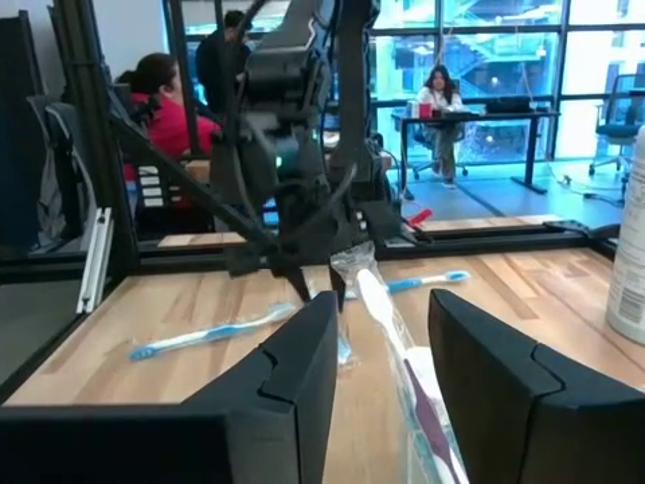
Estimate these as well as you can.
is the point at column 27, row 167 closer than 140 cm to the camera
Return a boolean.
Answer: false
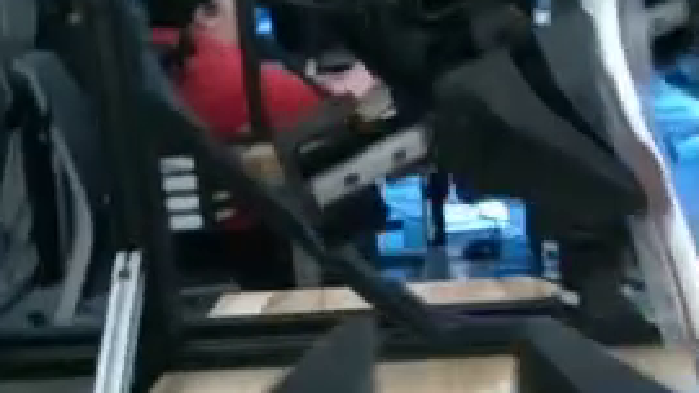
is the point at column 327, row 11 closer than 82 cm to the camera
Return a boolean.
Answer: true
